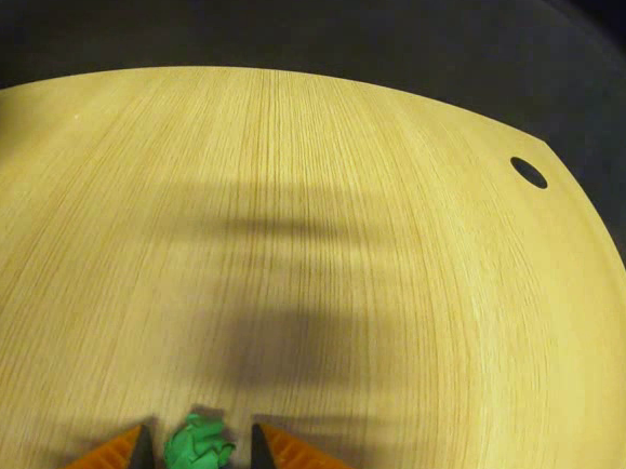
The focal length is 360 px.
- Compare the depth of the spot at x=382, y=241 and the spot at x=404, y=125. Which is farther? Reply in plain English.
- The more distant is the spot at x=404, y=125.
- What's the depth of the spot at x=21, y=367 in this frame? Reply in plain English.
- Estimated at 12.6 cm.
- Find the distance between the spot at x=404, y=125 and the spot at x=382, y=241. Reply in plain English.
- Estimated: 20.0 cm.
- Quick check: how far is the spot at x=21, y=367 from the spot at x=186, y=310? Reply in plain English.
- I'd say 10.5 cm.
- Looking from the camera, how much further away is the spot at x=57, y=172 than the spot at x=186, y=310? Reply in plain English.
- About 5.6 cm further away.
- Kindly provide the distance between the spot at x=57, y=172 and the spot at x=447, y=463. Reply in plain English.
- Close to 36.9 cm.
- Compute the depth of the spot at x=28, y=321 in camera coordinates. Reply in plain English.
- I'd estimate 14.5 cm.
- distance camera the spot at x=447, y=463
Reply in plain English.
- Around 14.9 cm.
